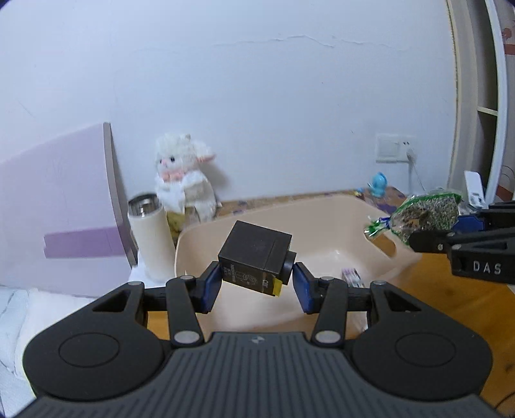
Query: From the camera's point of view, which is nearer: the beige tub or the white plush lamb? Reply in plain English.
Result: The beige tub, it seems.
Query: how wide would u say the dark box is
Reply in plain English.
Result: Roughly 44 millimetres.
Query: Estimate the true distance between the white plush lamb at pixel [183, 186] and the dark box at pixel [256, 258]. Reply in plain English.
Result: Roughly 431 millimetres in a straight line.
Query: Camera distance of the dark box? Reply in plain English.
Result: Estimated at 139 millimetres.
